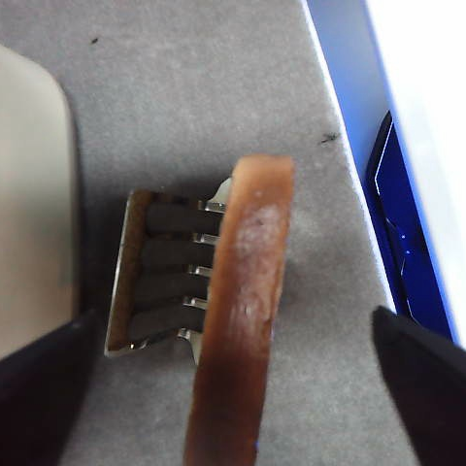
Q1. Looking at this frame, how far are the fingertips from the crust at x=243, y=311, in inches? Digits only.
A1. 0.8

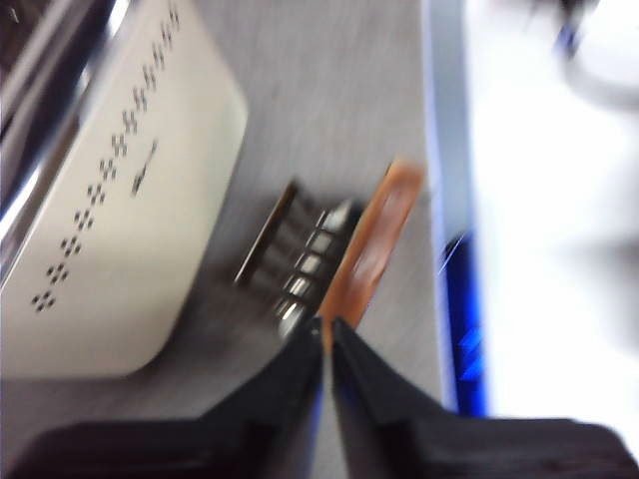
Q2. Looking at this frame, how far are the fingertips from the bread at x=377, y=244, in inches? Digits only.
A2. 2.8

